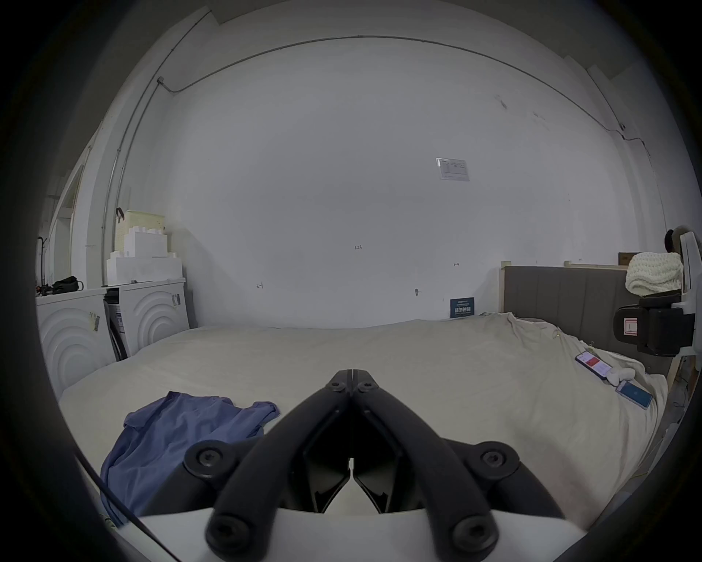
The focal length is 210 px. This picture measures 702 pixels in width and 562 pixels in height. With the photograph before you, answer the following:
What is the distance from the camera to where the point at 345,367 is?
0.664m

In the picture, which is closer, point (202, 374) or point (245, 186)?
point (202, 374)

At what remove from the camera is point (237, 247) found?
1254mm

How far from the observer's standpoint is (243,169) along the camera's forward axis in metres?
1.213

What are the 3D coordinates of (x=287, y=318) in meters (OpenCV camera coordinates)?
(-0.407, 0.231, 1.264)

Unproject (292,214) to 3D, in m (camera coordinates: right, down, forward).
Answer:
(-0.371, -0.420, 1.222)

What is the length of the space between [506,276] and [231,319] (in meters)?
1.853

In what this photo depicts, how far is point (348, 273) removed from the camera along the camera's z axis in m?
1.230

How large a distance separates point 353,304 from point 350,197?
65.3cm

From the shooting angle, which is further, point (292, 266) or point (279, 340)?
point (292, 266)

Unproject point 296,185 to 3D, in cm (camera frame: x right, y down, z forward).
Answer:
(-35.1, -61.4, 120.6)

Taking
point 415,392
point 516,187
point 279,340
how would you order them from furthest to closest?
point 516,187
point 279,340
point 415,392

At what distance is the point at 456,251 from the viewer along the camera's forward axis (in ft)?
3.900

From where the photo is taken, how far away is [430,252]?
47.19 inches

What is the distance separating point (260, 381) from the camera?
0.564 metres

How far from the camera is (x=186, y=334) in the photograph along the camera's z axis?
946mm

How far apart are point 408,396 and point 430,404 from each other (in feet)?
0.212

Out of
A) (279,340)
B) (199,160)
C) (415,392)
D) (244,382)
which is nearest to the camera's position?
(415,392)

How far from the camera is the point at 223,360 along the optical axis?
0.684 meters

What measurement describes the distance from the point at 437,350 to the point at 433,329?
280 mm

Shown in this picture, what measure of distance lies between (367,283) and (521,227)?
3.954ft

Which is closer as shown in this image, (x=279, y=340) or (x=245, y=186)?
(x=279, y=340)

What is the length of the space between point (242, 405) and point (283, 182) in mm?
1253
